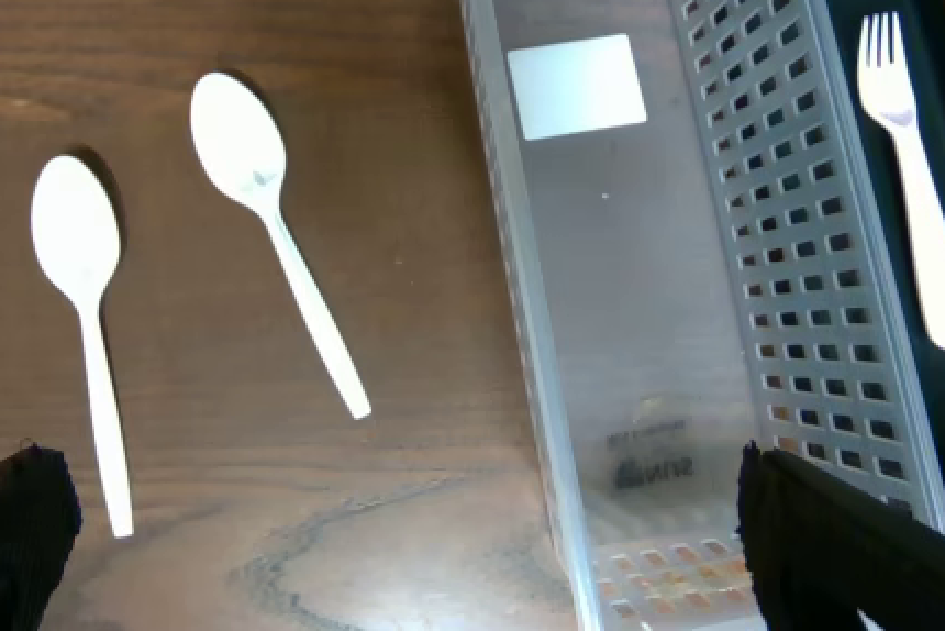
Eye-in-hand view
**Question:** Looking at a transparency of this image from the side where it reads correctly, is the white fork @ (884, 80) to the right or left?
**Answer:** right

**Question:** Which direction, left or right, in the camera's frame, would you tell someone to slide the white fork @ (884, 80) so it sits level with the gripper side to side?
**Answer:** left

